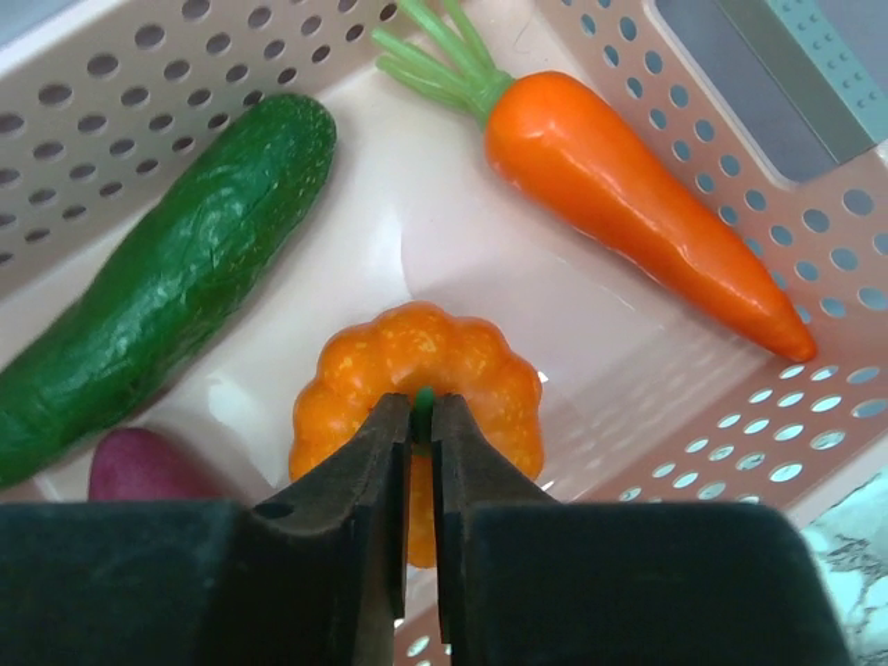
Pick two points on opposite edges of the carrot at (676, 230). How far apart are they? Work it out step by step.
True size ≈ 15.9 cm
Edge pixels: (452, 63), (807, 329)
Apparent size = √((807 − 452)² + (329 − 63)²) = 444 px
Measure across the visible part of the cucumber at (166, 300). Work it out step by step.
True size ≈ 4.0 cm
Edge pixels: (114, 253), (208, 339)
Apparent size = √((208 − 114)² + (339 − 253)²) = 127 px
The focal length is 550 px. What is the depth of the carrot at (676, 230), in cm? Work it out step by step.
Distance from the camera = focal length × true size / apparent size = 550 × 15.9 / 444 = 19.7 cm
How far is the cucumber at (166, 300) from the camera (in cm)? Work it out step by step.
Distance from the camera = focal length × true size / apparent size = 550 × 4.0 / 127 = 17.3 cm
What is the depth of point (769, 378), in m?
0.200
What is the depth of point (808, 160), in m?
0.158
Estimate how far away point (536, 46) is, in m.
0.219
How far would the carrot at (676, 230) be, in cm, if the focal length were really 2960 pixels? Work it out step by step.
Distance from the camera = focal length × true size / apparent size = 2960 × 15.9 / 444 = 106.0 cm
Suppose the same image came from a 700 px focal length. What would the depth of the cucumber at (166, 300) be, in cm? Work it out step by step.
Distance from the camera = focal length × true size / apparent size = 700 × 4.0 / 127 = 22.0 cm
